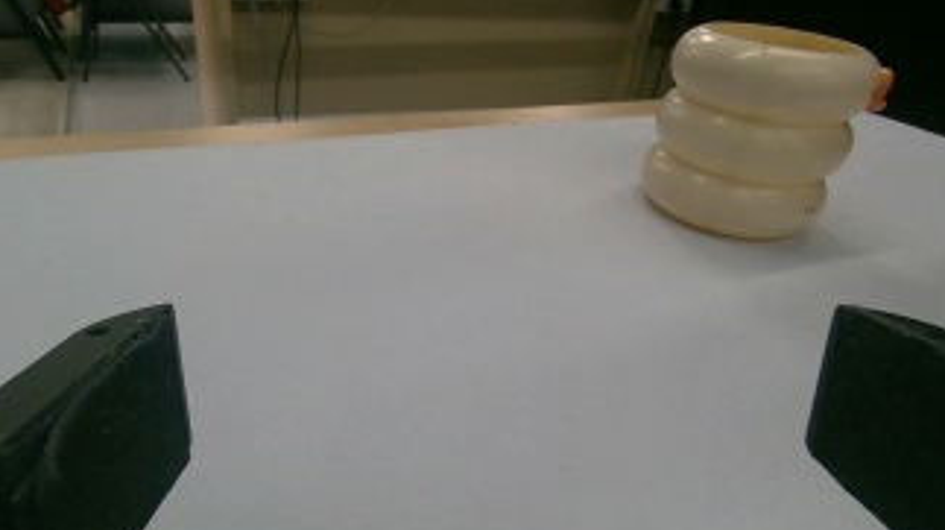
Q: gripper aperture needed for the cup at 776,83? [m]
A: 0.097
Q: How far does the camera sit from the cup at 776,83? [m]
A: 0.307
